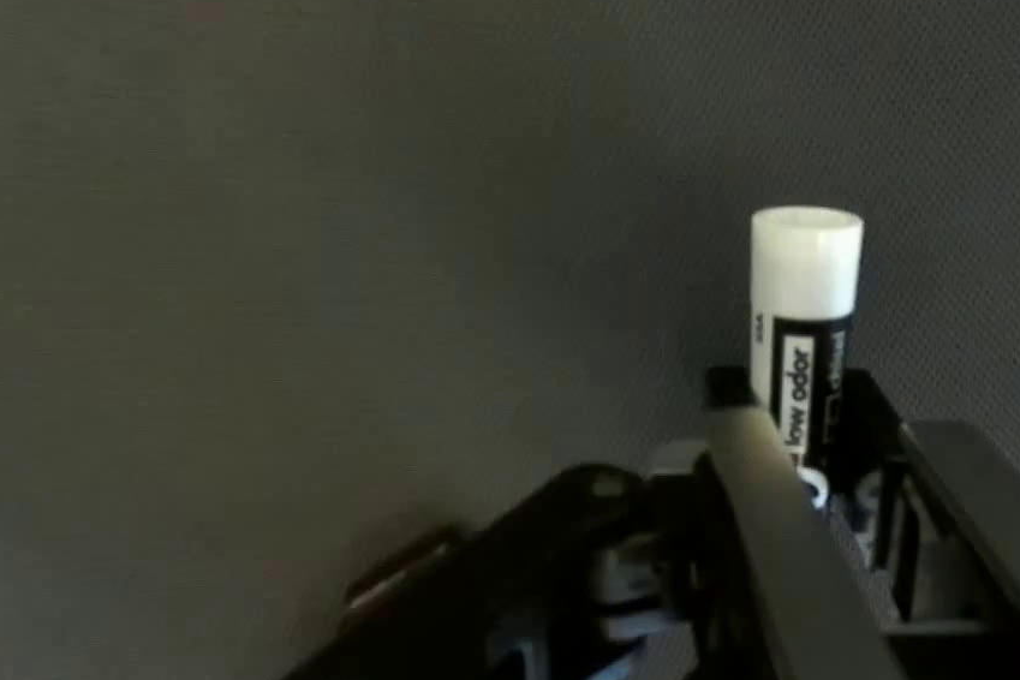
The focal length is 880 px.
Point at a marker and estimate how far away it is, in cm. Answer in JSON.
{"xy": [806, 238], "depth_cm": 14.0}
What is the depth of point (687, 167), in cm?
18.0
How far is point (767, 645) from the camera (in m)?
0.08
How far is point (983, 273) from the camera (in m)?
0.19
